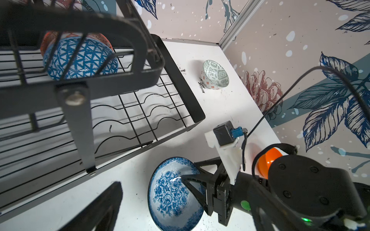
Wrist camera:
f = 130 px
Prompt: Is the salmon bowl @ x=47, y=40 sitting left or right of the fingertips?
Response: To center on the salmon bowl @ x=47, y=40, the arm must translate left.

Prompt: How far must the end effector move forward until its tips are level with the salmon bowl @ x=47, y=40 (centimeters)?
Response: Only counting the approach direction, the salmon bowl @ x=47, y=40 is forward of the fingertip plane by 18.1 cm.

